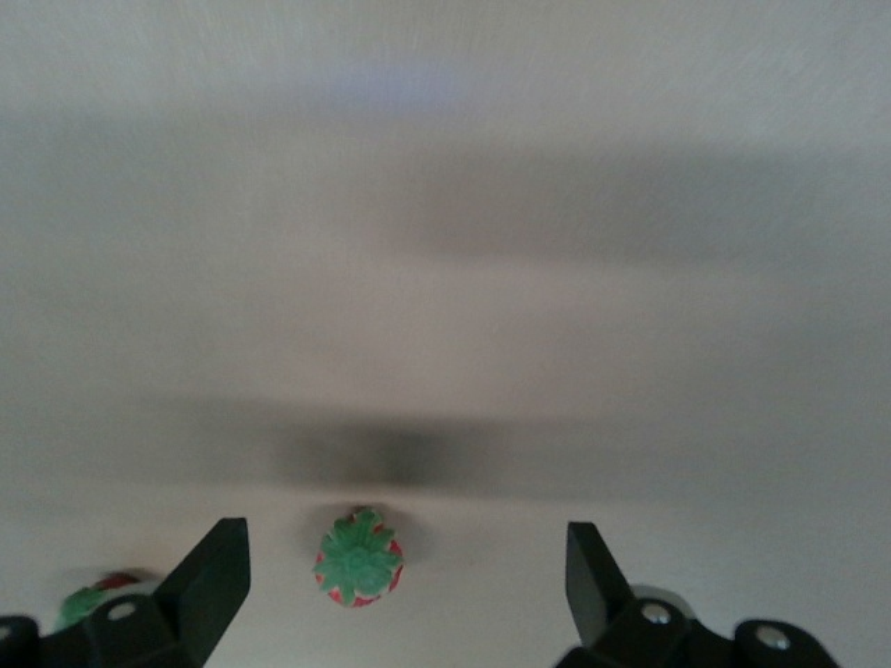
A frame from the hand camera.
width of the berry located at 361,560? Roughly is fine. 3 cm
